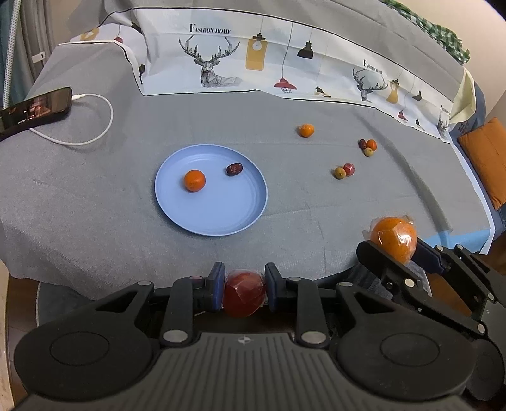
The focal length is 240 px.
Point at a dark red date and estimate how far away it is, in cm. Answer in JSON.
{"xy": [234, 168], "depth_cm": 44.0}
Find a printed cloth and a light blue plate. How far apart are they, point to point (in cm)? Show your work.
Printed cloth: pixel (253, 63), depth ≈ 65.3 cm
Light blue plate: pixel (221, 215), depth ≈ 40.0 cm
Difference in the image plane ≈ 48.7 cm
Depth difference = 65.3 - 40.0 = 25.3 cm
Straight-line distance = sqrt(difference in the image plane^2 + depth difference^2) = sqrt(48.7^2 + 25.3^2) = 54.9 cm
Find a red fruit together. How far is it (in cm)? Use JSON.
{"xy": [350, 169], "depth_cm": 52.0}
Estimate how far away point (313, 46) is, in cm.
61.8
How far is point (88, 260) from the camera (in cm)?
22.6
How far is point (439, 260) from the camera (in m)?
0.129
